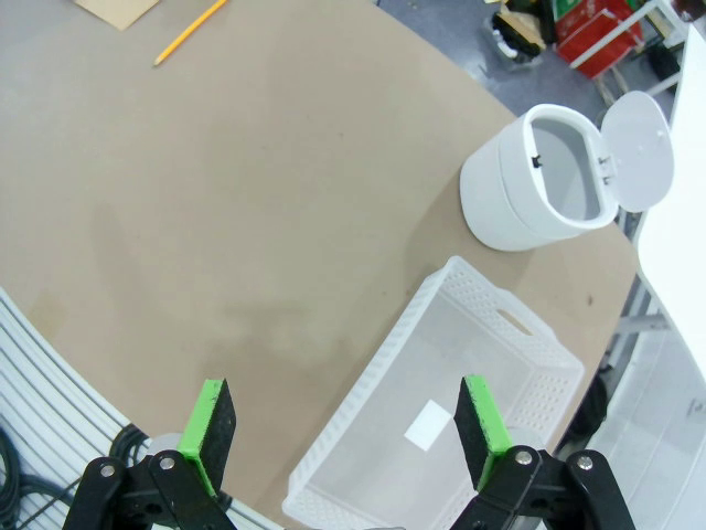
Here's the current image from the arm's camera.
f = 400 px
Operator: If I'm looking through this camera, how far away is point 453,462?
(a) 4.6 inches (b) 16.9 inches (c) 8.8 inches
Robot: b
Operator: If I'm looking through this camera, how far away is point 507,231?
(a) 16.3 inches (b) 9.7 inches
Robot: a
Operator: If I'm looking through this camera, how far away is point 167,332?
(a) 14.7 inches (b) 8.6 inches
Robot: a
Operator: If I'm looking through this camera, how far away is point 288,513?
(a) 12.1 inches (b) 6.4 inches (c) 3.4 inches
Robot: a
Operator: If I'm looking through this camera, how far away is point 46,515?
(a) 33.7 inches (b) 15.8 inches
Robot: b
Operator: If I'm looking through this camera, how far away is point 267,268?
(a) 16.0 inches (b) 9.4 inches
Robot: a
